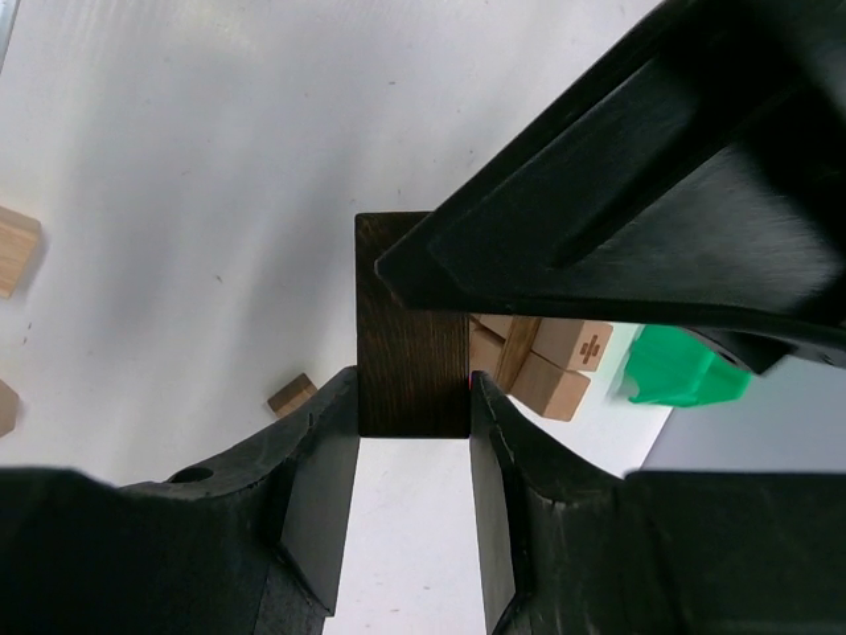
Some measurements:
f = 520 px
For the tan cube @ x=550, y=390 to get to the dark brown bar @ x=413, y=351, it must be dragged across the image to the left.
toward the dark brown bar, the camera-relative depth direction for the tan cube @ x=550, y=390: closer
